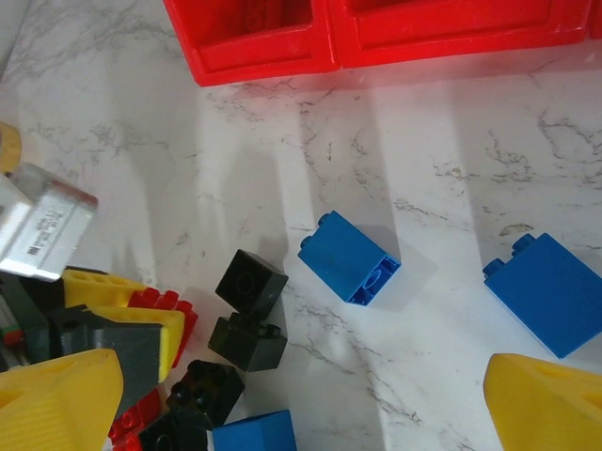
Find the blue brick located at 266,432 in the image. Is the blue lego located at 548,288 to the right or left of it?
Right.
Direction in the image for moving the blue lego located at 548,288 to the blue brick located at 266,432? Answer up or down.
Down.
